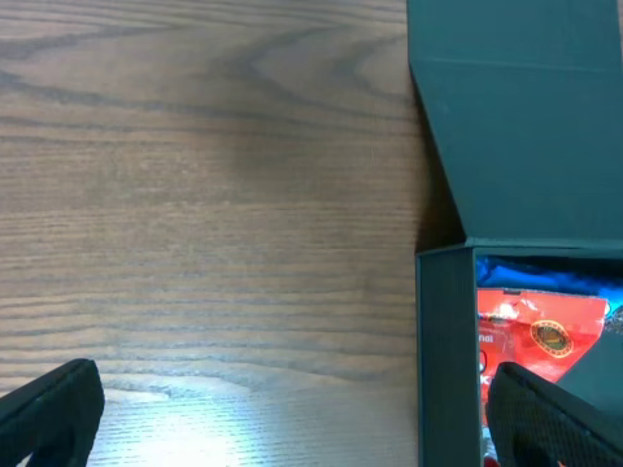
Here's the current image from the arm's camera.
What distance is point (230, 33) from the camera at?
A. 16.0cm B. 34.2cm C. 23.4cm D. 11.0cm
B
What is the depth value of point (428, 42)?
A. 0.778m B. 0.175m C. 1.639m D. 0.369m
D
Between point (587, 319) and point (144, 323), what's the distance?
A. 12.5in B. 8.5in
A
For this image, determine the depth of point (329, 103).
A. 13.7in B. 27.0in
A
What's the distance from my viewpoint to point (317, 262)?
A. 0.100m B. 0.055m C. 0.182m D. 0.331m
D
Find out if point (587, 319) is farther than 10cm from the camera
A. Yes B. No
A
